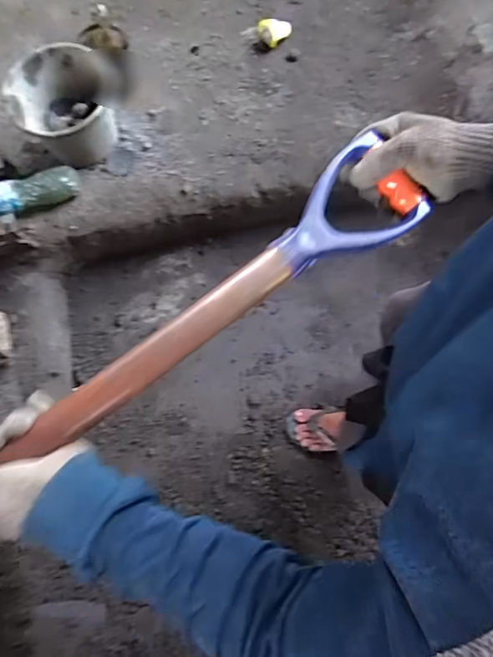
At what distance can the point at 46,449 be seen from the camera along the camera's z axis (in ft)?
1.360

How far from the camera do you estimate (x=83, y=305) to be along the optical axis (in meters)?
1.390

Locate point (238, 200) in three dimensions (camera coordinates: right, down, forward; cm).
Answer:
(-2.1, -33.6, 126.9)

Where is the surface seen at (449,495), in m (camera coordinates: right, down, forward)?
(0.094, 0.077, 0.224)

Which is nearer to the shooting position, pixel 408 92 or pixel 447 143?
pixel 447 143

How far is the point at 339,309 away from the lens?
1.356 metres

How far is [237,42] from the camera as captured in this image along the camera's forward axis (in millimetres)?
1371

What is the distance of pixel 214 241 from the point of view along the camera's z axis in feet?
4.688

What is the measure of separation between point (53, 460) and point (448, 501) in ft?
1.040

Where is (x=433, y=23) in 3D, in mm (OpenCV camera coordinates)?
(487, -795, 1265)

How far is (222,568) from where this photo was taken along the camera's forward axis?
39.4 cm

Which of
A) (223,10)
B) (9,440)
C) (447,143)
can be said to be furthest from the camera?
(223,10)

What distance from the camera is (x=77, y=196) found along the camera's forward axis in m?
1.230

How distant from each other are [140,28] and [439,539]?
1.547m

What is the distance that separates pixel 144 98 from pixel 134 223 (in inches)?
14.05

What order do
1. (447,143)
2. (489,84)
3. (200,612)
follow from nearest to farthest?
1. (200,612)
2. (447,143)
3. (489,84)

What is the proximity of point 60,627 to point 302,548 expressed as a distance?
561mm

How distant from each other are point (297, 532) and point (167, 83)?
48.25 inches

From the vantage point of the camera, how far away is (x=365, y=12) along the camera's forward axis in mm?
1344

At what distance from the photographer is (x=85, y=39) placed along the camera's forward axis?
1235 millimetres

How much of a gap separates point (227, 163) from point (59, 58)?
488mm

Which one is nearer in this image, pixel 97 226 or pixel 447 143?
pixel 447 143
